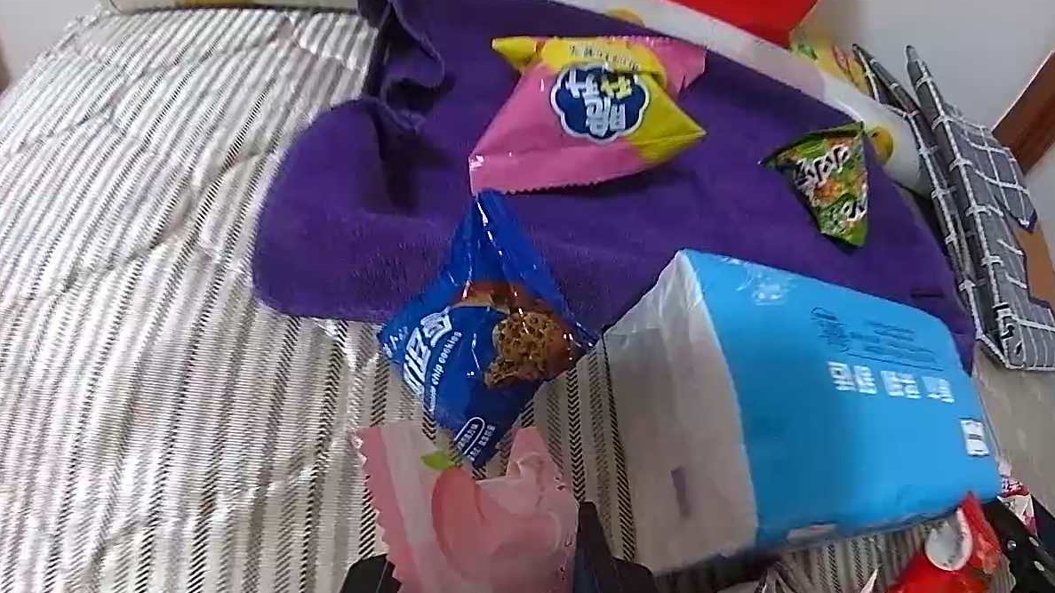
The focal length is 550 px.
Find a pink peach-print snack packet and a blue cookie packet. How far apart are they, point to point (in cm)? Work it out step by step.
Pink peach-print snack packet: at (481, 556), depth ≈ 10.0 cm
Blue cookie packet: at (490, 350), depth ≈ 14.6 cm
Gap in the image plane ≈ 4.1 cm
Depth gap = 14.6 - 10.0 = 4.6 cm
Straight-line distance = √(gap in the image plane² + depth gap²) = √(4.1² + 4.6²) = 6.2 cm
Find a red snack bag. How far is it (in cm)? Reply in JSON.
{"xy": [934, 573], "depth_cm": 14.5}
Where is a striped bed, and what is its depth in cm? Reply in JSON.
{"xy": [44, 396], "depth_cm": 13.3}
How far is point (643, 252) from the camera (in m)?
0.220
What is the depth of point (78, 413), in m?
0.135
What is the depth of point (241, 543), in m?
0.135
